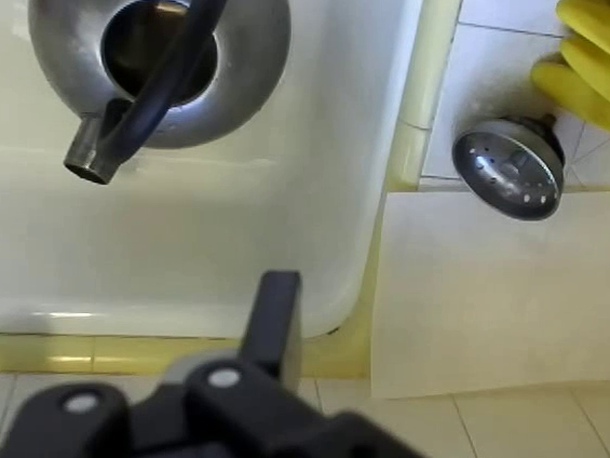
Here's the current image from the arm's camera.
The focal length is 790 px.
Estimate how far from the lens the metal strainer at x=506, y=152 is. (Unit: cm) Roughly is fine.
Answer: 52
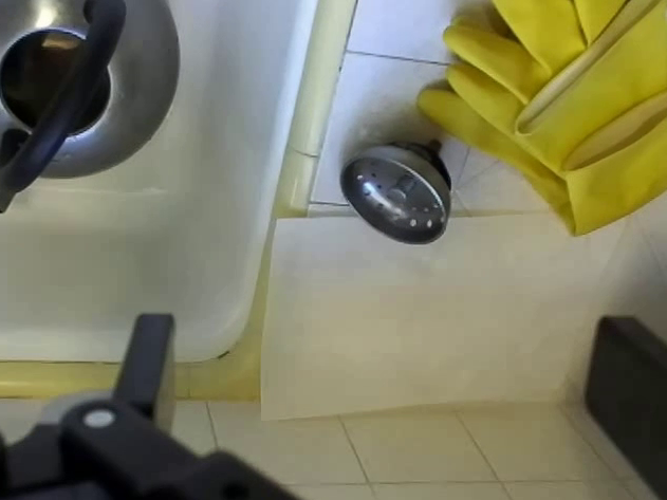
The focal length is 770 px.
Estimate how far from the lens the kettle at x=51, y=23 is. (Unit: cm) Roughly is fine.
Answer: 52
